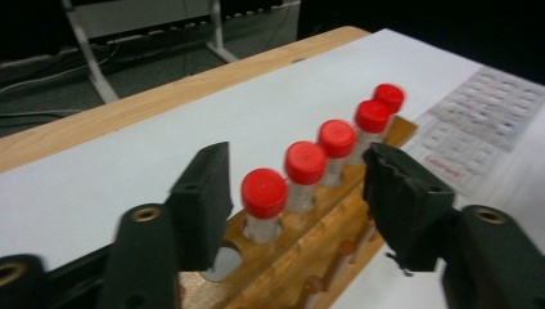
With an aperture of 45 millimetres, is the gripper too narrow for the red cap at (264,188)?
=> No.
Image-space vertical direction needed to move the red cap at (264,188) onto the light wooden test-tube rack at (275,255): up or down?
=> down
